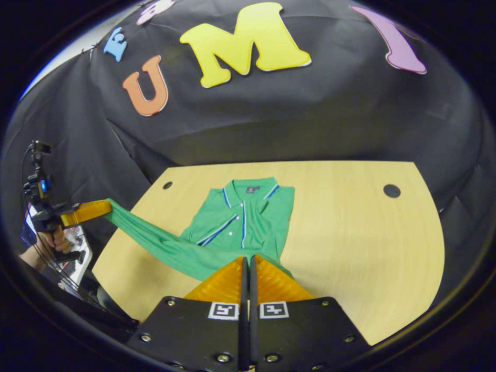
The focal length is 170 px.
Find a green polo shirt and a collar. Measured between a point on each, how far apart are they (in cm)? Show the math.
Green polo shirt: at (238, 228), depth ≈ 41.9 cm
Collar: at (236, 194), depth ≈ 52.1 cm
Offset in the image plane ≈ 9.5 cm
Depth offset = 52.1 - 41.9 = 10.2 cm
Total distance = √(offset in the image plane² + depth offset²) = √(9.5² + 10.2²) = 13.9 cm
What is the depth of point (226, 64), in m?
0.364
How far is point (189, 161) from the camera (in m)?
0.752
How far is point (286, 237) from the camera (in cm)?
36.7
